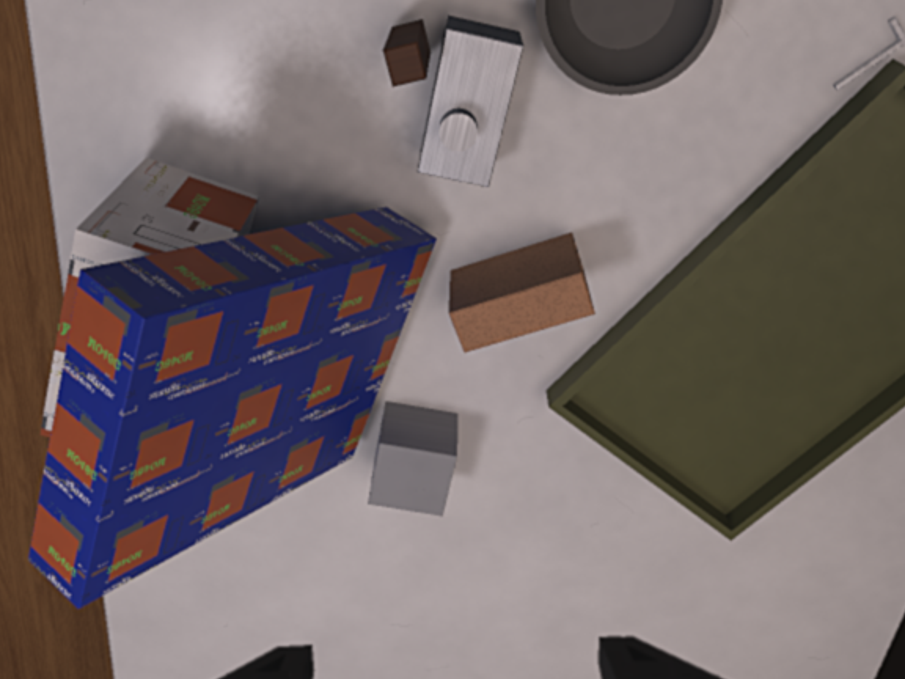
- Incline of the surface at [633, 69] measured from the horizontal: 54°
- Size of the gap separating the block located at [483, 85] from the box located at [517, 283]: 0.05 m
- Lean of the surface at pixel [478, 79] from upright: 90°
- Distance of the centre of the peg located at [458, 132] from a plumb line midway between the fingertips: 0.03 m
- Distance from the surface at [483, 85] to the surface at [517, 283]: 0.10 m
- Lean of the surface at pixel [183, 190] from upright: 0°
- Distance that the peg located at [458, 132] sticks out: 0.01 m
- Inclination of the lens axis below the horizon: 61°
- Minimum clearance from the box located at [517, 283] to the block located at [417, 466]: 0.07 m
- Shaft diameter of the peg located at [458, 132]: 0.02 m
